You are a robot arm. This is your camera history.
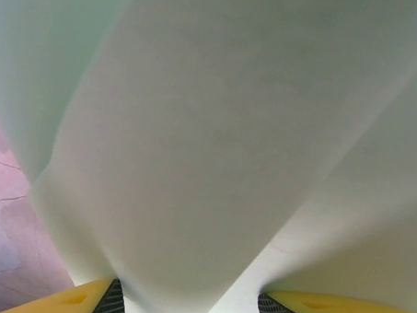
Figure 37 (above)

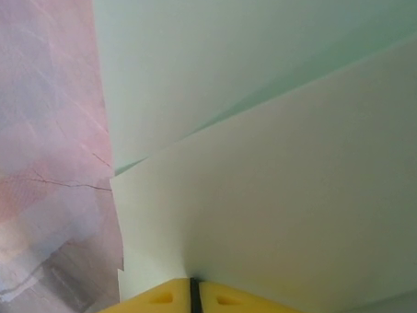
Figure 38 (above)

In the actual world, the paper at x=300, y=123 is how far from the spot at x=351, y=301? 33 mm
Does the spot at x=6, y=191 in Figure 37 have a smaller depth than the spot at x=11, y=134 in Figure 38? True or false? true
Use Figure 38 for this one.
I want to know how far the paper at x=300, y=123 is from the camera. 52 mm
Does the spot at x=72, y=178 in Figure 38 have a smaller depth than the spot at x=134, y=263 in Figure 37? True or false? false
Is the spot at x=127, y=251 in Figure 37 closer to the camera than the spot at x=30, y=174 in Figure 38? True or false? true
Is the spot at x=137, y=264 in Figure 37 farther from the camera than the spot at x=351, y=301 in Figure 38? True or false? true
